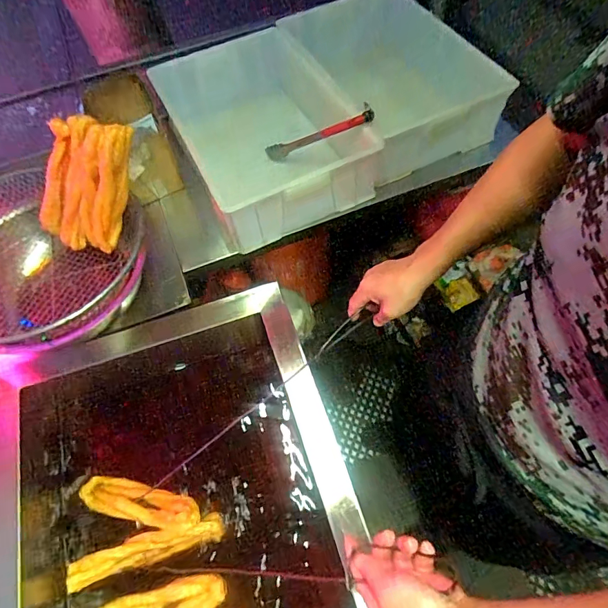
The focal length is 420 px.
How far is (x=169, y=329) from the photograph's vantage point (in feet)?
2.463

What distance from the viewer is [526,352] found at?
36.0 centimetres

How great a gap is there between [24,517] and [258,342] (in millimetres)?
477

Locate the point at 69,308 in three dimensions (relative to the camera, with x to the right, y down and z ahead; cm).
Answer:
(-41.7, 0.8, 75.0)

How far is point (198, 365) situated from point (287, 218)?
334mm

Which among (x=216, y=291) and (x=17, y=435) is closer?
(x=17, y=435)

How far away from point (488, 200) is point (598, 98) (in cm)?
19.0

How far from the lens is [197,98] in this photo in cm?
89.2

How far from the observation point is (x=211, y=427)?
0.796 m

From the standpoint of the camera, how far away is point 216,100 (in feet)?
3.041

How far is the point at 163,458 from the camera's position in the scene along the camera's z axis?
2.555ft

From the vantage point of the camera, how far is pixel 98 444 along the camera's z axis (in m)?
0.761

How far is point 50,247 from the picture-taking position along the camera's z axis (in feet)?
2.660

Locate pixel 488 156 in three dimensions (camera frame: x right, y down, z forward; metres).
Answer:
(0.410, -0.327, 0.935)

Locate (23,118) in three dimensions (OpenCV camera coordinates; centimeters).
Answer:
(-68.9, -45.6, 103.2)

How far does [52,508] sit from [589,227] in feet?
2.794

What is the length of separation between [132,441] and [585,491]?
0.698m

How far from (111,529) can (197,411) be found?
0.774ft

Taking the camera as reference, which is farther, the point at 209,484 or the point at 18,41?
the point at 18,41

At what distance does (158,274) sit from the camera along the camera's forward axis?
2.596 feet

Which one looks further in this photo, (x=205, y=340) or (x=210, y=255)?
(x=210, y=255)
